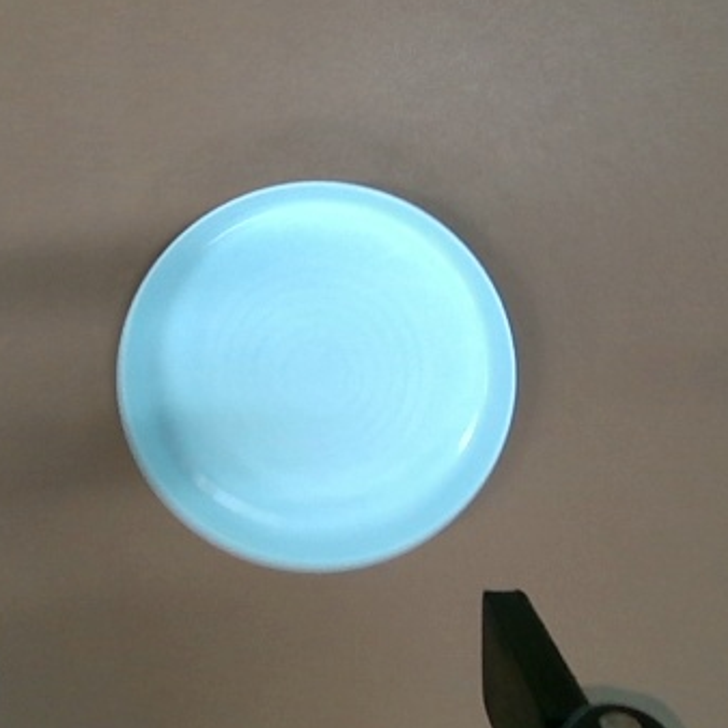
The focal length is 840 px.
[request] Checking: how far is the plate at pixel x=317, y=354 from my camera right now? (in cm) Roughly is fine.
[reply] approx. 40cm
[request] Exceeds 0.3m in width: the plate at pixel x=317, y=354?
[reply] no
